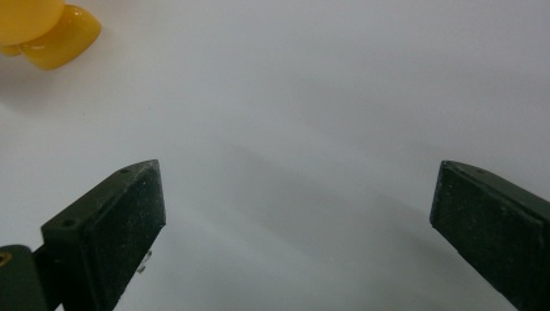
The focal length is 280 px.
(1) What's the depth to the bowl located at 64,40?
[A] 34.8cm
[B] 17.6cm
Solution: [B] 17.6cm
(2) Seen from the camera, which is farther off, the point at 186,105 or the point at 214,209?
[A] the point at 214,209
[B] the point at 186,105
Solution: [B] the point at 186,105
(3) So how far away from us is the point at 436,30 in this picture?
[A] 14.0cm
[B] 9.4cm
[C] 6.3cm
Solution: [A] 14.0cm
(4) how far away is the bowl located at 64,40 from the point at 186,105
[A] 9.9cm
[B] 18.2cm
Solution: [A] 9.9cm
